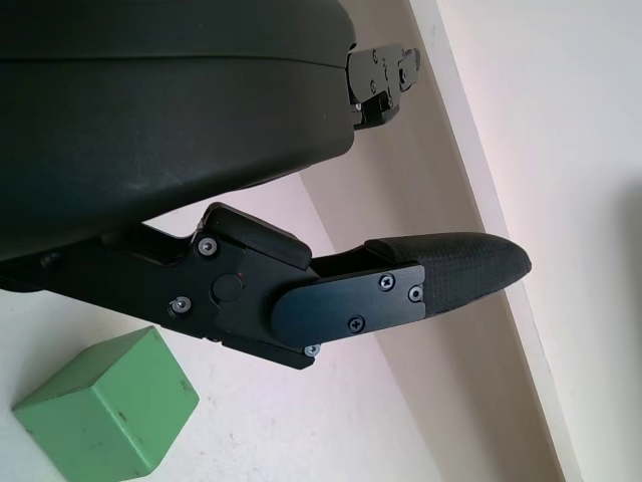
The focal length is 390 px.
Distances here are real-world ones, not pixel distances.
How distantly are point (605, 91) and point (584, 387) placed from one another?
1.333 feet

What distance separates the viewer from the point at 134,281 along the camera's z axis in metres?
0.075

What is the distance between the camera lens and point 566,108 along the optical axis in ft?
1.489

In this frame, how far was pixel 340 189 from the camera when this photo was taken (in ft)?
1.835

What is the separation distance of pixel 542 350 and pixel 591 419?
179 mm

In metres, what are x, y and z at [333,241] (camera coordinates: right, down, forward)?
(0.019, 0.006, 0.579)

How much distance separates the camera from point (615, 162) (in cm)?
46.3

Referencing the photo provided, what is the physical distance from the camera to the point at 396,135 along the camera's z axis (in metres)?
0.524

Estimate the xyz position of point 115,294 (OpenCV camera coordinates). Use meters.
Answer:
(-0.039, 0.011, 0.075)

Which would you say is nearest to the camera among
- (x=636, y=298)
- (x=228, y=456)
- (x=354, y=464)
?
(x=228, y=456)

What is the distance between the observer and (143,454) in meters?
0.154

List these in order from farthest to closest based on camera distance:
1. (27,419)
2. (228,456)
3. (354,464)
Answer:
(354,464) → (228,456) → (27,419)

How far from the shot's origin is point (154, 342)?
0.177 metres

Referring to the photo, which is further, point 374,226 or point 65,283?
point 374,226

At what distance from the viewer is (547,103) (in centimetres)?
45.5

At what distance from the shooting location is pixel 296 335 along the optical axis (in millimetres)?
86

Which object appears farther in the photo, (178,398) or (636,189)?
(636,189)

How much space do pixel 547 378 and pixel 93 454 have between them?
54.9cm

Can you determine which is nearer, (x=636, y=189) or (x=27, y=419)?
(x=27, y=419)

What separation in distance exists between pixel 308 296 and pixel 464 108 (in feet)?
1.385

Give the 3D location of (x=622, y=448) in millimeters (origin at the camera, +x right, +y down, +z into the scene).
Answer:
(455, 318, 589)

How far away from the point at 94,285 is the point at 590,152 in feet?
1.789

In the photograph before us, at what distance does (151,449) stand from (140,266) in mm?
120
